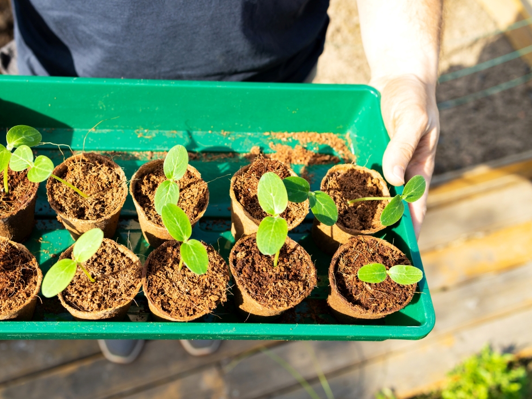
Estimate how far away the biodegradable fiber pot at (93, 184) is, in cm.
51.1
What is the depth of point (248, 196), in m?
0.517
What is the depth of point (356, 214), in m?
0.527
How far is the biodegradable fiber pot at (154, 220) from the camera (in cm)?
51.4
